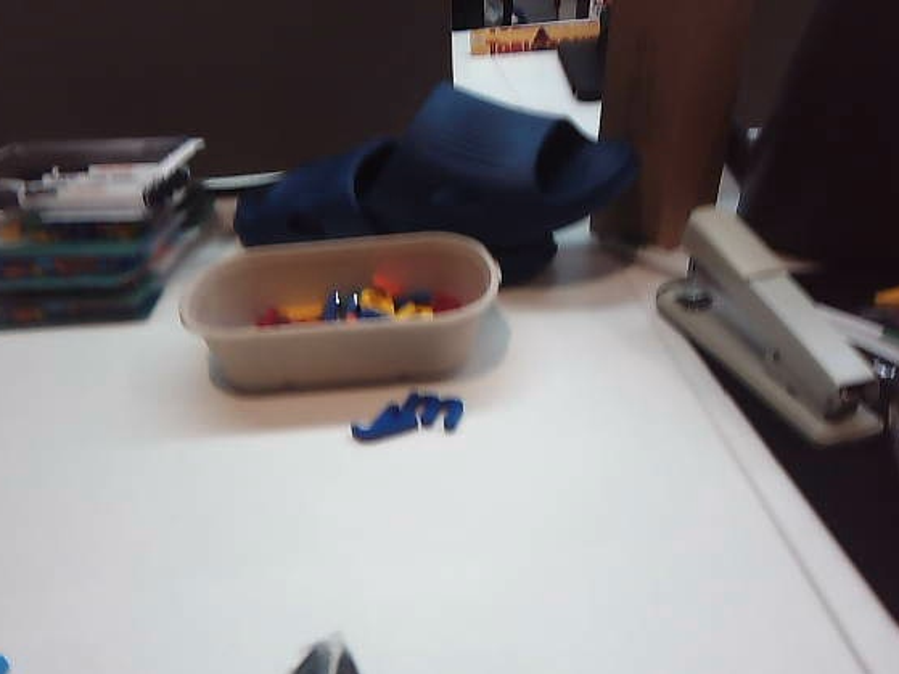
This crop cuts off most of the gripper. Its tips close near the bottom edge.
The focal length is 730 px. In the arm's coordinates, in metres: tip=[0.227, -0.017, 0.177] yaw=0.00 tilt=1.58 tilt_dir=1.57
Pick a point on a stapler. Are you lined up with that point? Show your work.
Stapler: pixel (737, 304)
Spot straight below the gripper: below the image
Gap right in the image ≈ 0.182 m
Gap up in the image ≈ 0.317 m
Image right, in the arm's axes = (cos(yaw), sin(yaw)) = (cos(0.00), sin(0.00)) = (1.000, 0.000)
Image up, in the arm's axes = (-sin(yaw), cos(yaw)) = (0.000, 1.000)
Move = gap right · image right + gap up · image up = 0.182 · (1.000, 0.000) + 0.317 · (0.000, 1.000) = (0.182, 0.317) m
New position = tip + move = (0.227, -0.017) + (0.182, 0.317) = (0.409, 0.300) m
Length of the move = √(0.182² + 0.317²) = 0.366 m
Lined up (within 0.02 m)? 0.366 ≥ 0.02, so no
